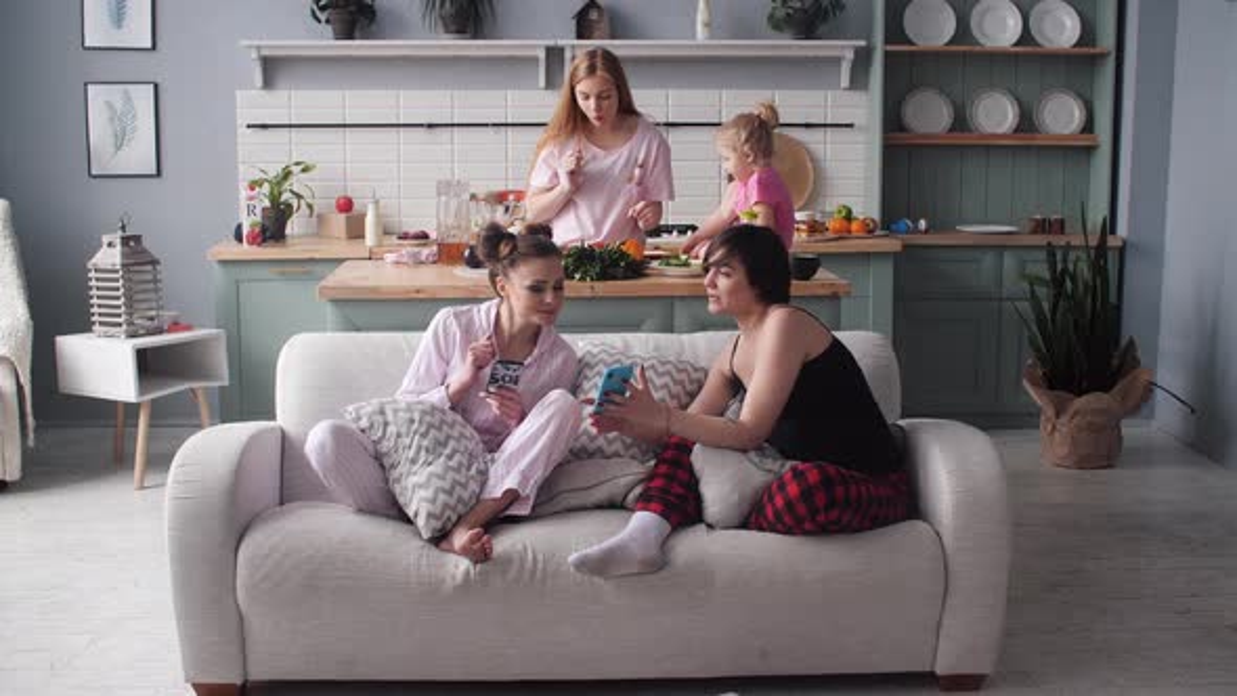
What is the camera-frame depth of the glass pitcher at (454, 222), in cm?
447.3
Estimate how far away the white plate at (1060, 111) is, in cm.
603.5
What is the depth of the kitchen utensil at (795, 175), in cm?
604.7
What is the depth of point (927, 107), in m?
6.03
